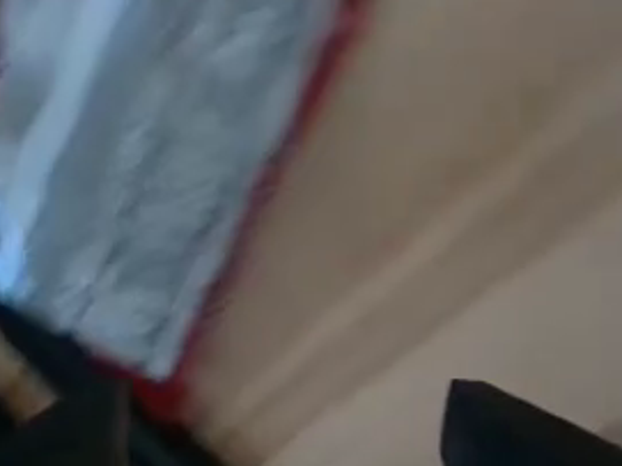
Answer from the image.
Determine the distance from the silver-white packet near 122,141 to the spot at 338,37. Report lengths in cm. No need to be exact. 6 cm.
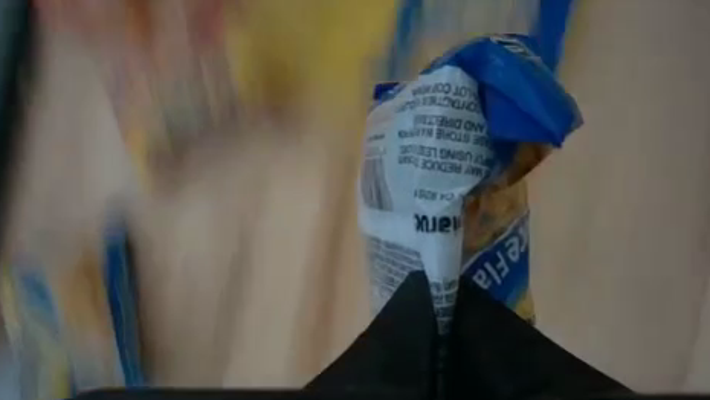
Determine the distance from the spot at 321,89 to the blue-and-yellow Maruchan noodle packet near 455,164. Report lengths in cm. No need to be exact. 26 cm.
